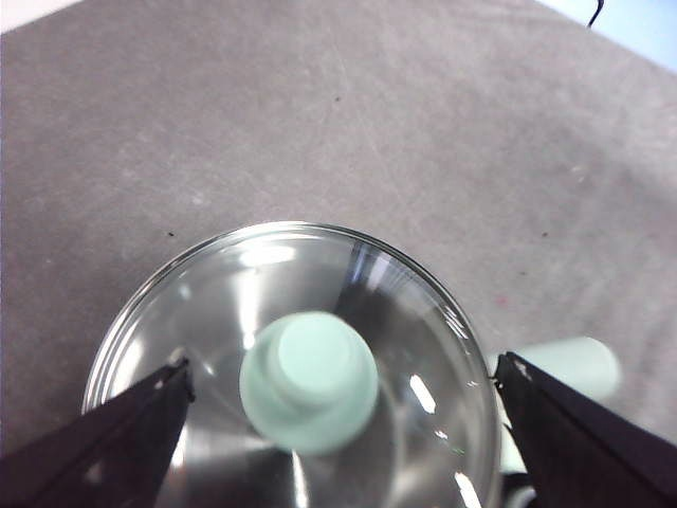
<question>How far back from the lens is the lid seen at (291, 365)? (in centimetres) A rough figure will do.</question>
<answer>15cm</answer>
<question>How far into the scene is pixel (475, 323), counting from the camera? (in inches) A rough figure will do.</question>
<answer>15in</answer>
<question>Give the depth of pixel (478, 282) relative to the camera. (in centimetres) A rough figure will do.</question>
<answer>40cm</answer>
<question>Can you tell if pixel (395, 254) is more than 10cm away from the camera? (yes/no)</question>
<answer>yes</answer>
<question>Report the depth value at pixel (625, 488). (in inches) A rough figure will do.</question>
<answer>3in</answer>
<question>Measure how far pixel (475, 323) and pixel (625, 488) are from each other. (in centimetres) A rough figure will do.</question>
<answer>32cm</answer>
